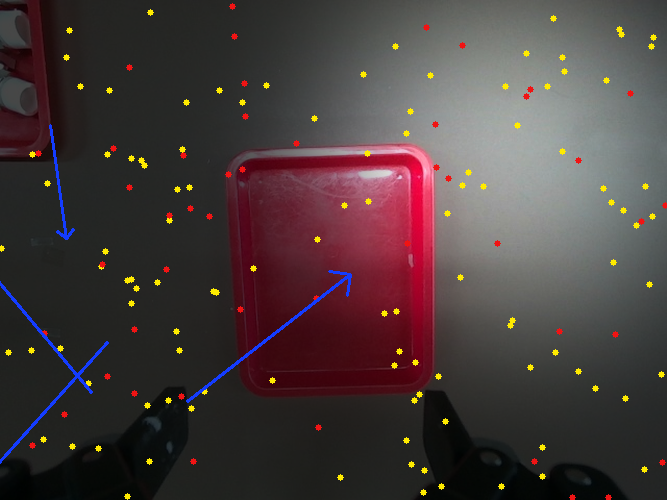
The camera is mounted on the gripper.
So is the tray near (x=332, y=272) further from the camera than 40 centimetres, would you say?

yes

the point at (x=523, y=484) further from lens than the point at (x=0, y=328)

no

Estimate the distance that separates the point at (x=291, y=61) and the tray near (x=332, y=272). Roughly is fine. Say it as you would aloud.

twenty-eight centimetres

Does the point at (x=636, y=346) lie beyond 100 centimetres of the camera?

no

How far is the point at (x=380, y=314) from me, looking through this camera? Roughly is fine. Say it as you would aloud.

fifty-seven centimetres

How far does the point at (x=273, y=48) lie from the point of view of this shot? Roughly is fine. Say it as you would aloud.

fifty-two centimetres

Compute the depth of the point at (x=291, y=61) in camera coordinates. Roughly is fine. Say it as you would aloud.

fifty-two centimetres

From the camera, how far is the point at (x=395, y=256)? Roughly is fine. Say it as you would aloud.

fifty-six centimetres

